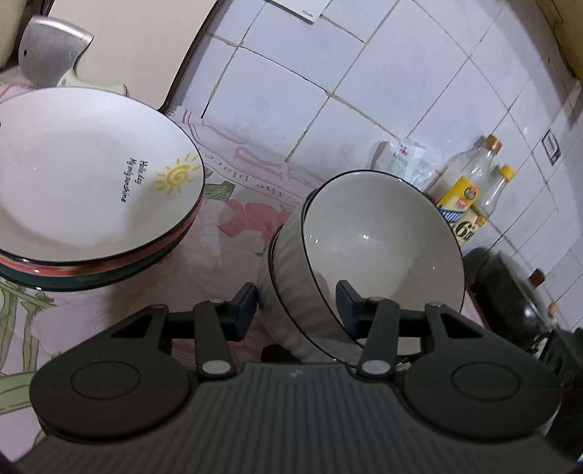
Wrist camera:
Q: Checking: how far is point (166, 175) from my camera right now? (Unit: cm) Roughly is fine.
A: Roughly 20 cm from the viewpoint.
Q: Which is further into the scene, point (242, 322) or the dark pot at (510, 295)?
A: It would be the dark pot at (510, 295).
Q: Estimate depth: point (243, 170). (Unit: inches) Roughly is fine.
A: Close to 13 in.
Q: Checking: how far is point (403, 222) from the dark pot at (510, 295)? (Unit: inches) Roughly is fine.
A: It's about 19 in.
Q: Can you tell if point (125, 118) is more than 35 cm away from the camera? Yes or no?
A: No.
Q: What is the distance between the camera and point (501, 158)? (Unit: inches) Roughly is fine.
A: Point (501, 158) sits about 18 in away.
